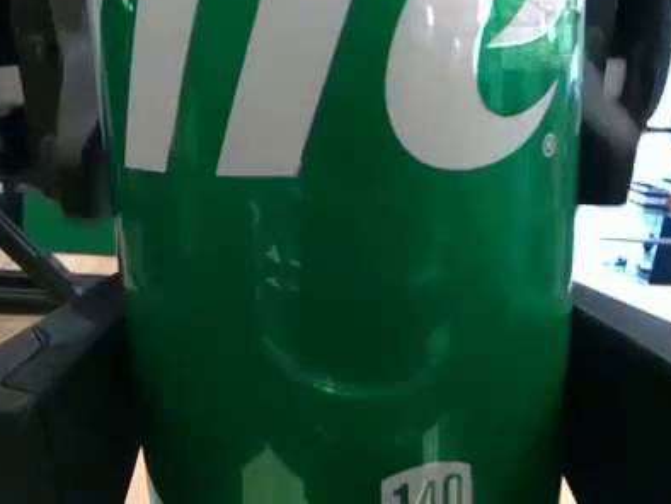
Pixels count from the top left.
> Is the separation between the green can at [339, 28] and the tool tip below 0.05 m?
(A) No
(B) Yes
A
